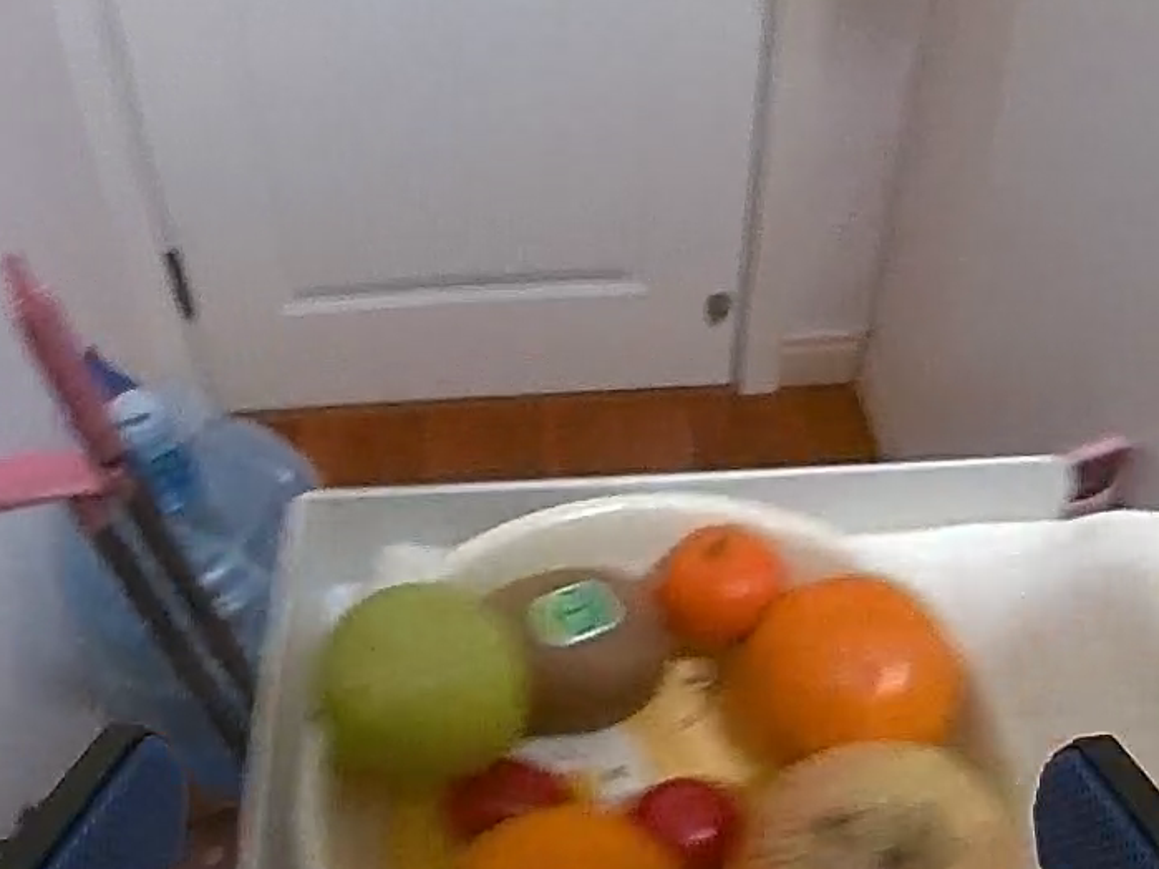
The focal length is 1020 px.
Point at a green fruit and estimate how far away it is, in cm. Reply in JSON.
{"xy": [423, 677], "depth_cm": 23.3}
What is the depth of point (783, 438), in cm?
140.6
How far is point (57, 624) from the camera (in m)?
0.95
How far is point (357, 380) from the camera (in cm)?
139.7
